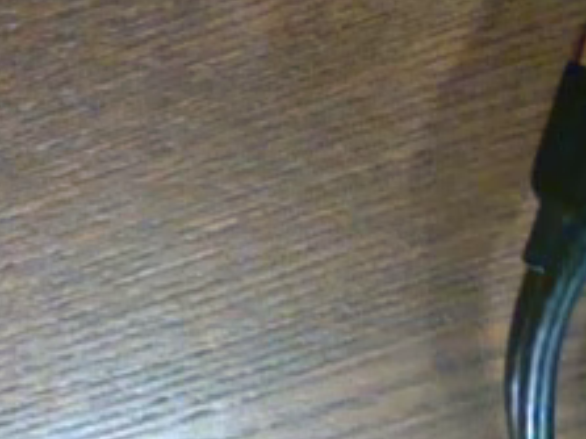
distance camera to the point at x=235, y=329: 15 centimetres
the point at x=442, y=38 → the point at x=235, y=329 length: 6 centimetres
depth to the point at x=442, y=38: 12 centimetres
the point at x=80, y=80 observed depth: 14 centimetres
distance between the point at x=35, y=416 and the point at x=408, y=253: 7 centimetres
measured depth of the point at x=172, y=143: 14 centimetres
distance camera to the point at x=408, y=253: 13 centimetres
